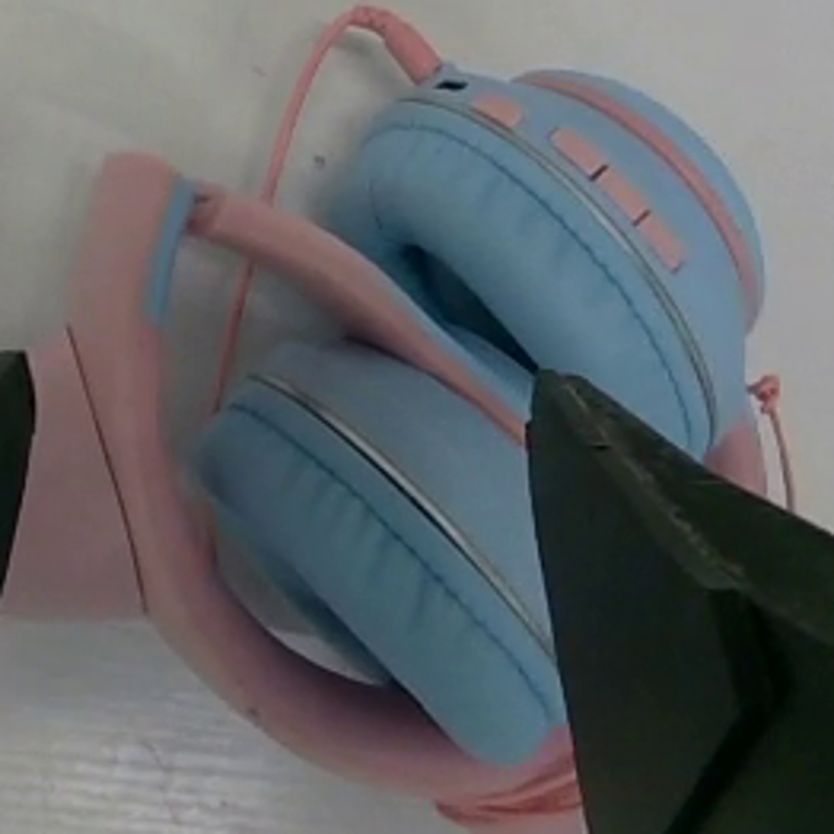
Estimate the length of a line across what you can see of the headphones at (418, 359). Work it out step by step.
Real span ≈ 12.4 cm
Endpoints: (240, 711), (564, 72)
Apparent span = sqrt((564 - 240)^2 + (711 - 72)^2) = 716 px
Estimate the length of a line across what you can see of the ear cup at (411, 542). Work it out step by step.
Real span ≈ 4.4 cm
Endpoints: (330, 637), (502, 436)
Apparent span = sqrt((502 - 330)^2 + (637 - 436)^2) = 265 px
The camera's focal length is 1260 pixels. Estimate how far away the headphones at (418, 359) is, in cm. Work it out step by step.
Distance from the camera = focal length * real span / apparent span = 1260 * 12.4 / 716 = 21.8 cm
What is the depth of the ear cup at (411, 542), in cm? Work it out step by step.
Distance from the camera = focal length * real span / apparent span = 1260 * 4.4 / 265 = 20.9 cm
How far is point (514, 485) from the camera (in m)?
0.203
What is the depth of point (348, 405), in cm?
20.3
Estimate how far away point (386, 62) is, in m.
0.270
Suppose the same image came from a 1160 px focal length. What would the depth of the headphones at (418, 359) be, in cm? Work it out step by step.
Distance from the camera = focal length * real span / apparent span = 1160 * 12.4 / 716 = 20.1 cm
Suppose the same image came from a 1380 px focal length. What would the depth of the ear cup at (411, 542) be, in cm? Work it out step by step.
Distance from the camera = focal length * real span / apparent span = 1380 * 4.4 / 265 = 22.9 cm
